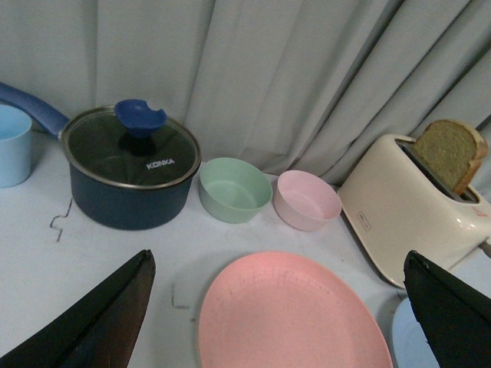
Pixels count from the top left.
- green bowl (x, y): [234, 189]
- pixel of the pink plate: [295, 314]
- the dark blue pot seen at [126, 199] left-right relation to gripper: Left
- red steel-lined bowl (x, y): Not in frame
